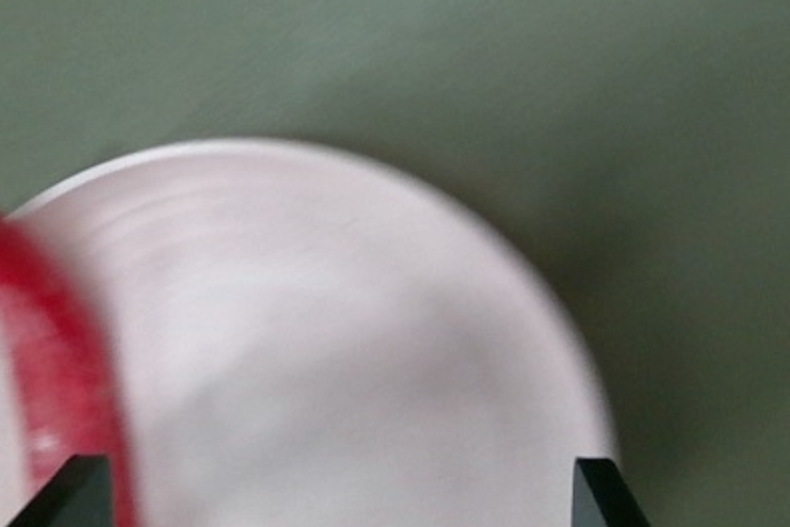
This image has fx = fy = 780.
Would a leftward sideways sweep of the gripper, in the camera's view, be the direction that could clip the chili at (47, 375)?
yes
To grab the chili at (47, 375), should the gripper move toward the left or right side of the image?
left
